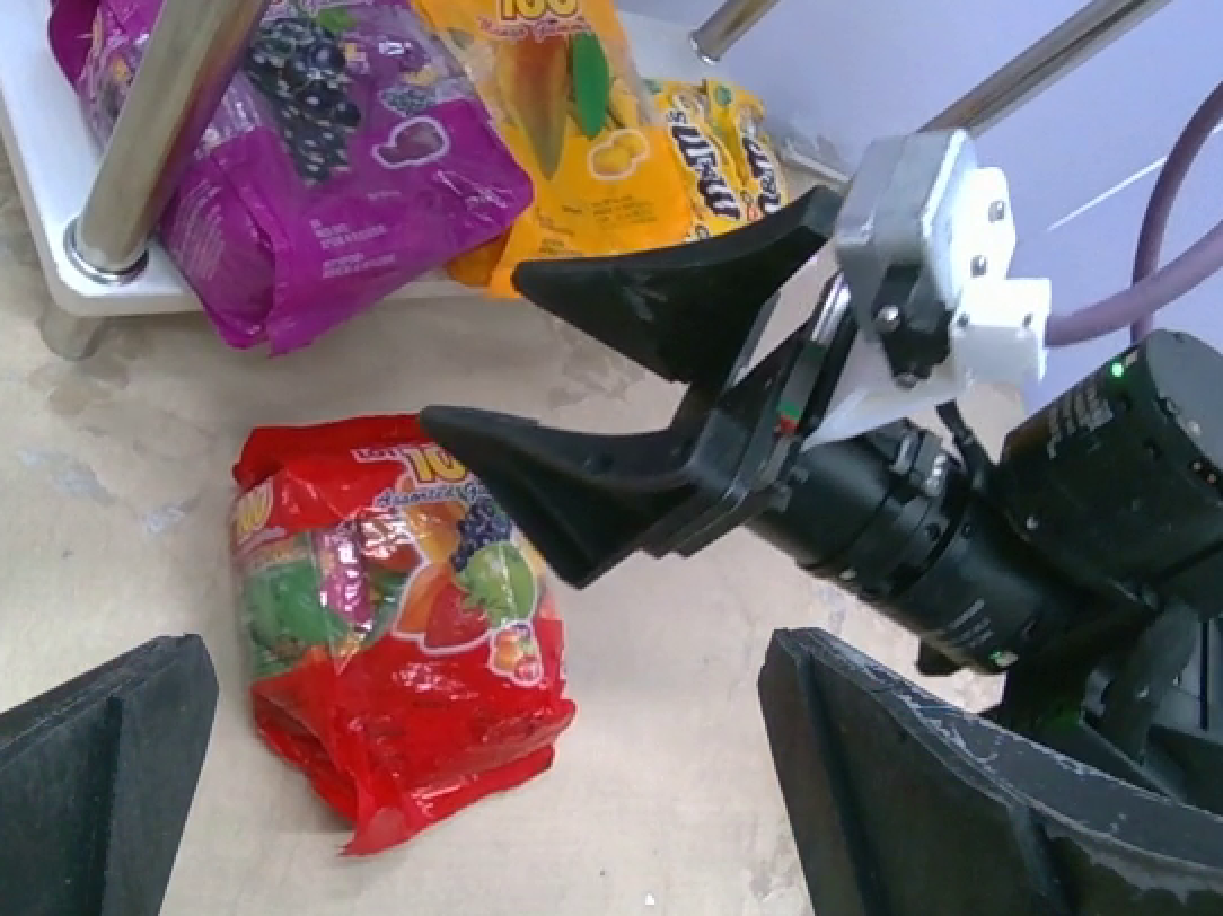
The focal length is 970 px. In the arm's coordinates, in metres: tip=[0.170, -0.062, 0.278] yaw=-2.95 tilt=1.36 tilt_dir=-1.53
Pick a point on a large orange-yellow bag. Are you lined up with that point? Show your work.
Large orange-yellow bag: at (524, 16)
Spot straight below the gripper: (96, 847)
Offset right in the image ≈ 0.096 m
Offset up in the image ≈ 0.378 m
Image right, in the arm's axes = (cos(yaw), sin(yaw)) = (cos(-2.95), sin(-2.95)) = (-0.982, -0.190)
Image up, in the arm's axes = (-sin(yaw), cos(yaw)) = (0.190, -0.982)
Move = offset right · image right + offset up · image up = 0.096 · (-0.982, -0.190) + 0.378 · (0.190, -0.982) = (-0.022, -0.389) m
Goal = tip + move = (0.170, -0.062) + (-0.022, -0.389) = (0.148, -0.451) m
Distance to move = √((-0.022)² + (-0.389)²) = 0.390 m
Lined up (within 0.02 m)? 0.390 ≥ 0.02, so no
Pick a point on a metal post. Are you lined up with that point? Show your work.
Metal post: at (118, 217)
Spot straight below the gripper: (96, 847)
Offset right in the image ≈ -0.053 m, ignoring height (the point only appears right of the landing spot because of the viewpoint)
Offset up in the image ≈ 0.192 m
Image right, in the arm's axes = (cos(yaw), sin(yaw)) = (cos(-2.95), sin(-2.95)) = (-0.982, -0.190)
Image up, in the arm's axes = (-sin(yaw), cos(yaw)) = (0.190, -0.982)
Move = offset right · image right + offset up · image up = -0.053 · (-0.982, -0.190) + 0.192 · (0.190, -0.982) = (0.089, -0.178) m
Goal = tip + move = (0.170, -0.062) + (0.089, -0.178) = (0.259, -0.240) m
Distance to move = √(0.089² + (-0.178)²) = 0.199 m
Lined up (within 0.02 m)? 0.199 ≥ 0.02, so no
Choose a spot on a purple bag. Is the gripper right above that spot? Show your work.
Purple bag: at (350, 174)
Spot straight below the gripper: (96, 847)
Offset right in the image ≈ 0.020 m
Offset up in the image ≈ 0.233 m
Image right, in the arm's axes = (cos(yaw), sin(yaw)) = (cos(-2.95), sin(-2.95)) = (-0.982, -0.190)
Image up, in the arm's axes = (-sin(yaw), cos(yaw)) = (0.190, -0.982)
Move = offset right · image right + offset up · image up = 0.020 · (-0.982, -0.190) + 0.233 · (0.190, -0.982) = (0.025, -0.233) m
Goal = tip + move = (0.170, -0.062) + (0.025, -0.233) = (0.195, -0.295) m
Distance to move = √(0.025² + (-0.233)²) = 0.234 m
Lined up (within 0.02 m)? 0.234 ≥ 0.02, so no
